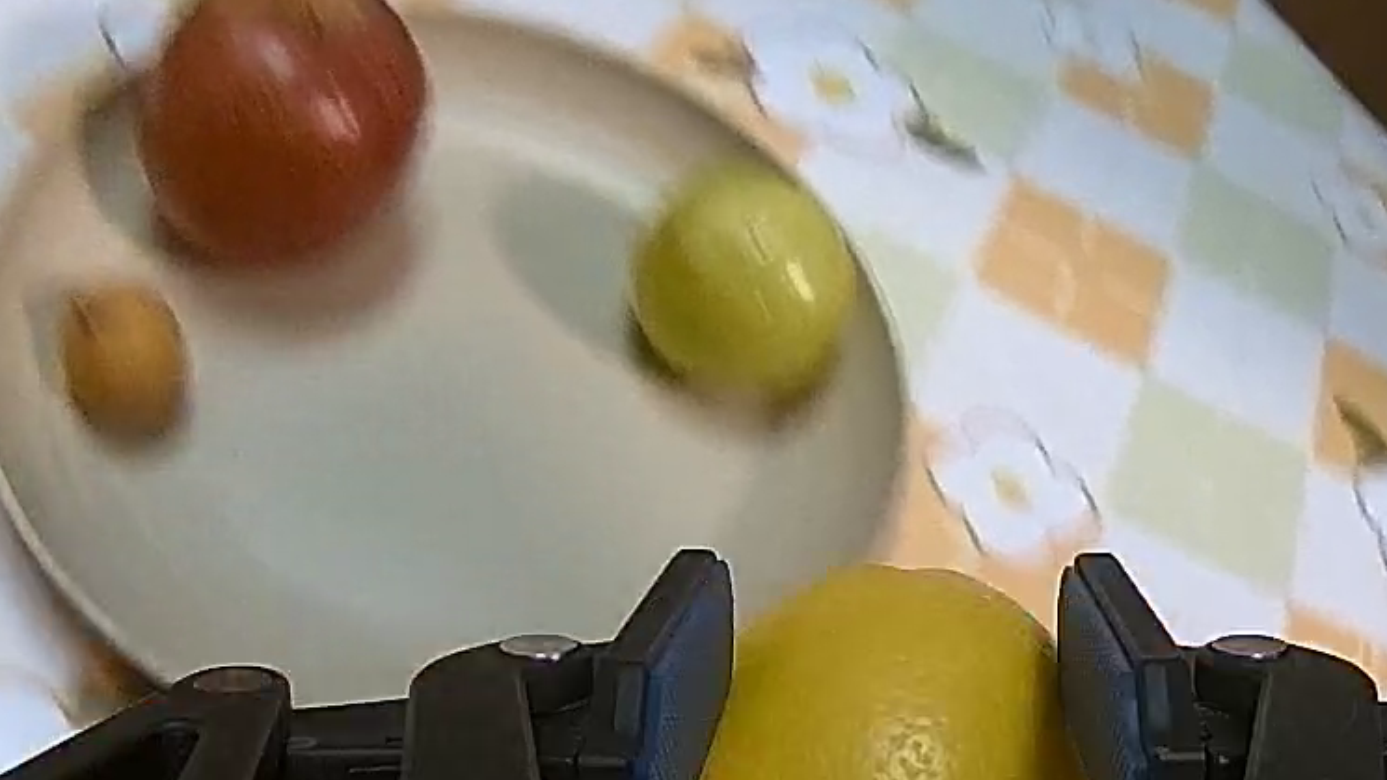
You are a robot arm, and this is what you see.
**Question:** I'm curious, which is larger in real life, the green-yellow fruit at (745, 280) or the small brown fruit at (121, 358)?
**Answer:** the green-yellow fruit

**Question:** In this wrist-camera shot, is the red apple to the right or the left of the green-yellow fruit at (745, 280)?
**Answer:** left

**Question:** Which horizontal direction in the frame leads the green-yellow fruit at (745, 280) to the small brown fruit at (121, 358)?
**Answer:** left

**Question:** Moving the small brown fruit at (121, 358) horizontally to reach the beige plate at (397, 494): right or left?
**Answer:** right

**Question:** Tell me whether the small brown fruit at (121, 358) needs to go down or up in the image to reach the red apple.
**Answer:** up

